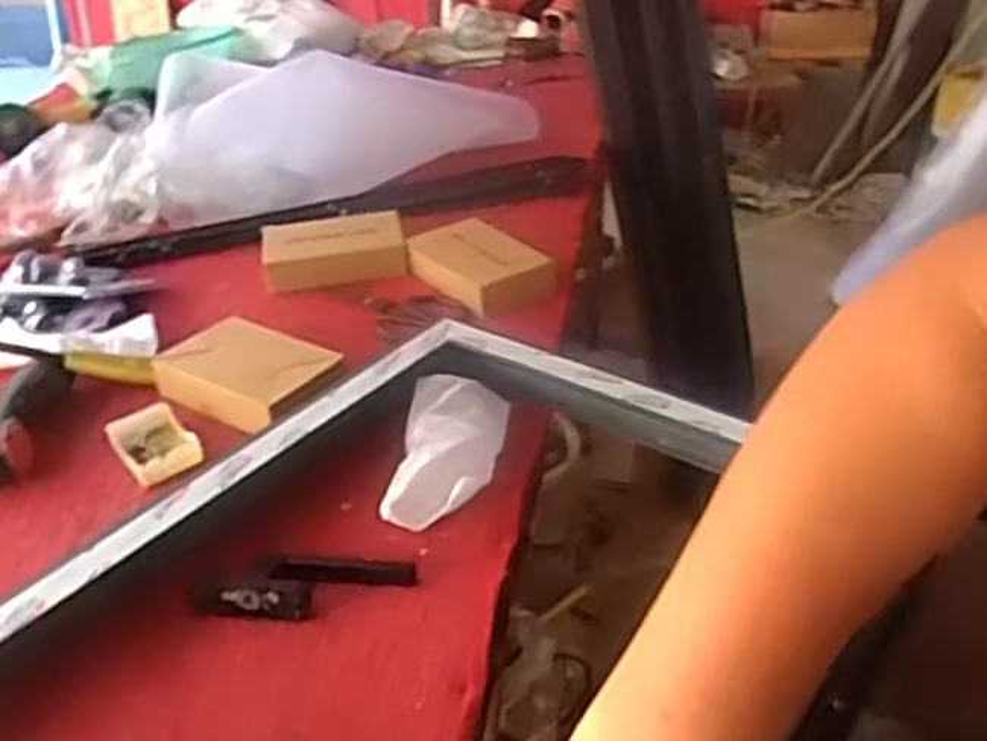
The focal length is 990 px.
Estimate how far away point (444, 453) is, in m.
0.936
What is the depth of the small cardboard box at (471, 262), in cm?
129.0
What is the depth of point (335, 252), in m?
1.355
